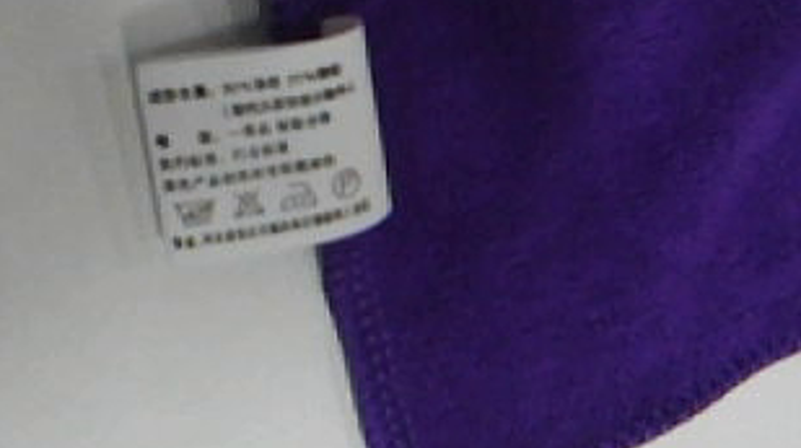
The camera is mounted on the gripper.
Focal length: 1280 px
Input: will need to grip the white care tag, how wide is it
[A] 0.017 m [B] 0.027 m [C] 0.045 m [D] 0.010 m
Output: [B]
